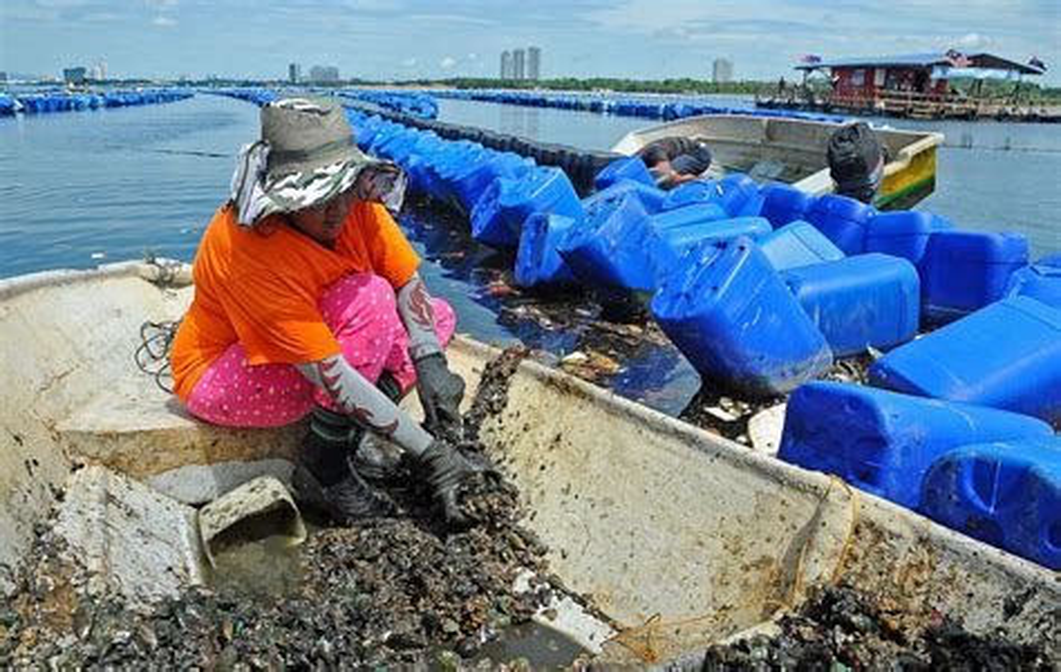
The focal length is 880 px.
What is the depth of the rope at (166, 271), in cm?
425.4
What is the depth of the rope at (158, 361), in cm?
375.4
